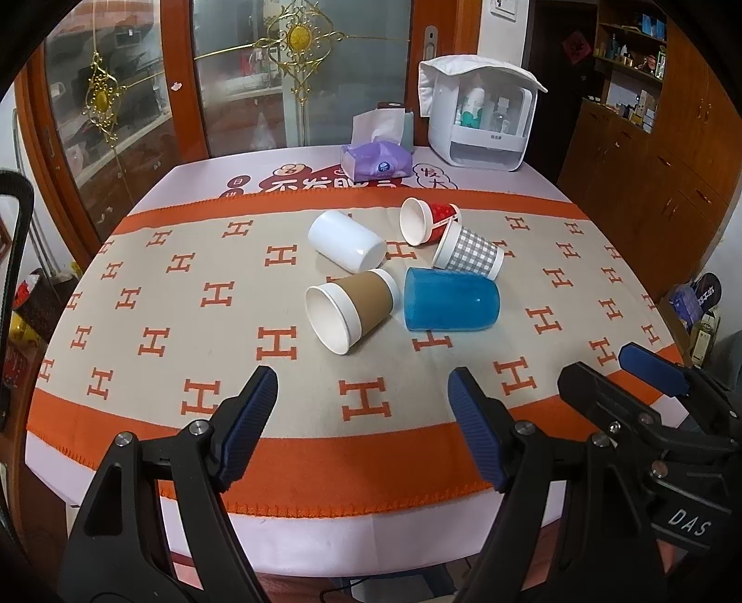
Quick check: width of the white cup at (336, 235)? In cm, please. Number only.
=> 6.1
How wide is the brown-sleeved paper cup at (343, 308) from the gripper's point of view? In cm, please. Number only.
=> 6.3
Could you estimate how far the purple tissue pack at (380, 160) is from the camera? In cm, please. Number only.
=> 56.0
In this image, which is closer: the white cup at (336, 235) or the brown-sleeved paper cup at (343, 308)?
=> brown-sleeved paper cup
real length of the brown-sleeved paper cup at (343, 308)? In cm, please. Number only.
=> 10.5
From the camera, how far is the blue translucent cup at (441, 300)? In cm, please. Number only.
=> 29.5
